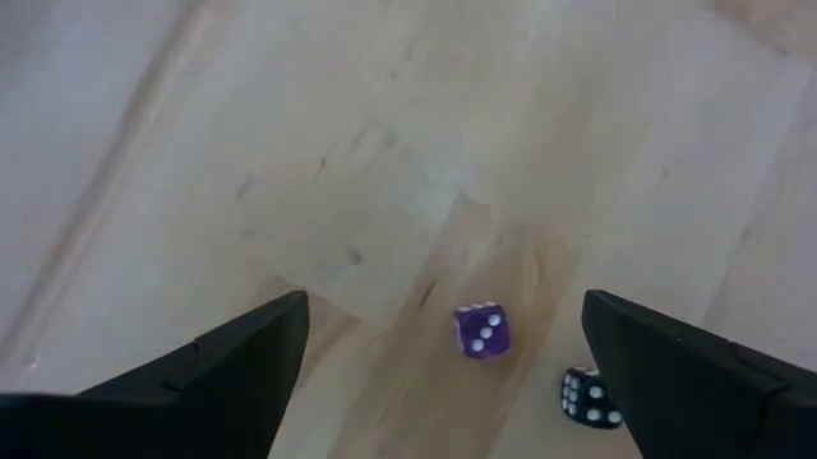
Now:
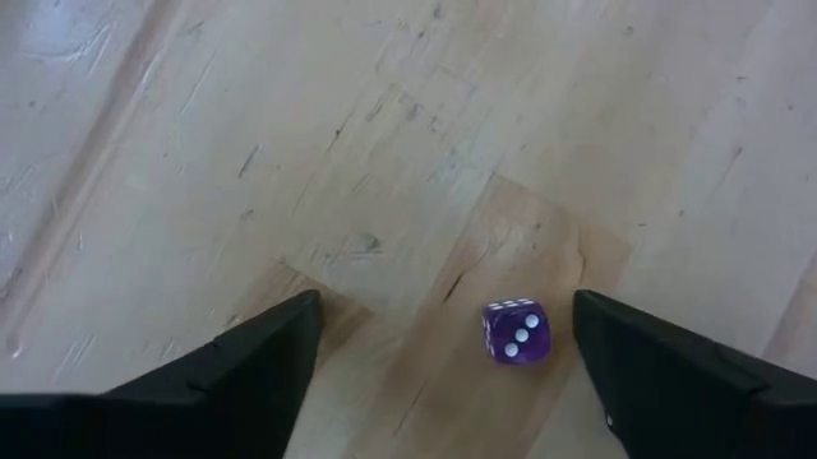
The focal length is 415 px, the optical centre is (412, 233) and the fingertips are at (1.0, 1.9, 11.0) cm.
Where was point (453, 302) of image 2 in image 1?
[427, 306]
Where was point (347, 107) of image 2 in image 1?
[331, 139]
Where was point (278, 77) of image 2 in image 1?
[270, 114]
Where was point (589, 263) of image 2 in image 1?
[544, 270]
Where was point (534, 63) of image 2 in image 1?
[491, 97]
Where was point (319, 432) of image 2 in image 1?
[308, 429]
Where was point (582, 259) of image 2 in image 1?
[538, 267]
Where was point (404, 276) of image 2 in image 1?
[383, 284]
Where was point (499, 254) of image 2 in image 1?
[467, 263]
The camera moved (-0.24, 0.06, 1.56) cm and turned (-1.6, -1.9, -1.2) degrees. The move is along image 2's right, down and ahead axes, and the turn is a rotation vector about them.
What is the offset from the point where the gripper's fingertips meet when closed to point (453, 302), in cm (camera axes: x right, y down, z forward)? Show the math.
In image 1: (427, 306)
Lens distortion: small
With the camera's turn undone = (427, 306) rotated by (1.6, 1.9, 1.2) degrees = (439, 295)
Shift in x = 439 − 453 = -14 px
Pixels from centre = 439 − 412 = 27 px
Depth = (focal length × move right − pixels from centre × move ahead) ÷ shift = (415 × (-0.24) − 27 × 1.56) ÷ (-14) = (-99.6 − 42.12) ÷ (-14) = -141.72 ÷ (-14) = 10.1 cm
Right of the camera = (x − centre x) × depth ÷ focal length = (453 − 412) × 10.1 ÷ 415 = 1.0 cm
Down from the camera = (y − centre y) × depth ÷ focal length = (302 − 233) × 10.1 ÷ 415 = 1.7 cm
From the fingertips = (right, down, depth) − fingertips = (1.0, 1.7, 10.1) − (1.0, 1.9, 11.0) = (0.0, -0.2, -0.9) cm
Between the fingers? yes
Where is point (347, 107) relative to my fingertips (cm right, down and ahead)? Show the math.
In image 1: (331, 139)
Lens distortion: small
With the camera's turn undone = (331, 139) rotated by (1.6, 1.9, 1.2) degrees = (347, 126)
Shift in y = 126 − 107 = 19 px
Pixels from centre = 126 − 233 = -107 px
Depth = (focal length × move down − pixels from centre × move ahead) ÷ shift = (415 × 0.06 − (-107) × 1.56) ÷ 19 = (24.9 − (-166.92)) ÷ 19 = 191.82 ÷ 19 = 10.1 cm
Right of the camera = (x − centre x) × depth ÷ focal length = (347 − 412) × 10.1 ÷ 415 = -1.6 cm
Down from the camera = (y − centre y) × depth ÷ focal length = (107 − 233) × 10.1 ÷ 415 = -3.1 cm
From the fingertips = (right, down, depth) − fingertips = (-1.6, -3.1, 10.1) − (1.0, 1.9, 11.0) = (-2.6, -5.0, -0.9) cm
Between the fingers? no
